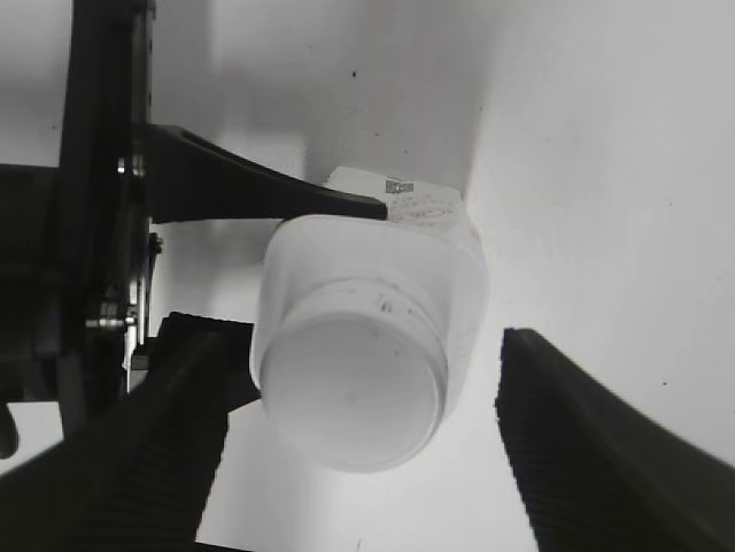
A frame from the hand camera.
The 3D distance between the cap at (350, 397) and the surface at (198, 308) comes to 15.3cm.
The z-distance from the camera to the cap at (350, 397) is 11.2cm.
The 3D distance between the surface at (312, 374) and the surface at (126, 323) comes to 5.7cm.
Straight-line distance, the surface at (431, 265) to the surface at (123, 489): 7.8cm.
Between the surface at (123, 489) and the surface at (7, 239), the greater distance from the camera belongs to the surface at (7, 239).
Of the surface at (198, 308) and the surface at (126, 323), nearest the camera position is the surface at (126, 323).
